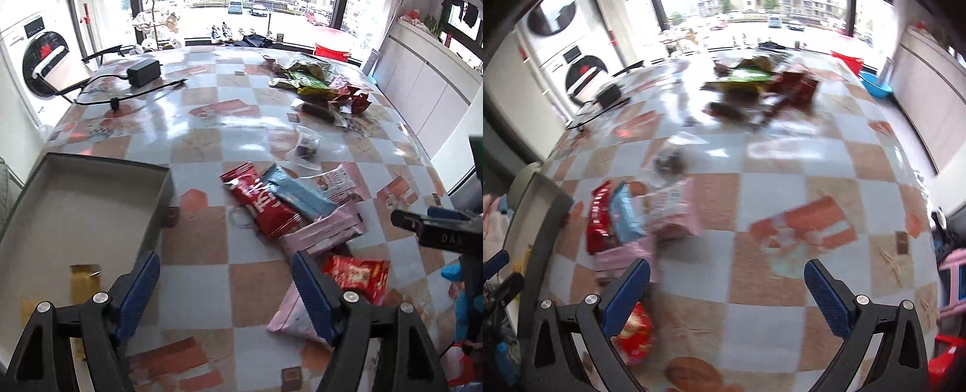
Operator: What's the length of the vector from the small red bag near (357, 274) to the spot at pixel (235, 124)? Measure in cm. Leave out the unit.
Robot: 25.2
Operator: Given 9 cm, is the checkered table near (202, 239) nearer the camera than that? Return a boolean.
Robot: false
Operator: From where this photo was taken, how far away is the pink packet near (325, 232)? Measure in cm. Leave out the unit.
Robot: 19.8
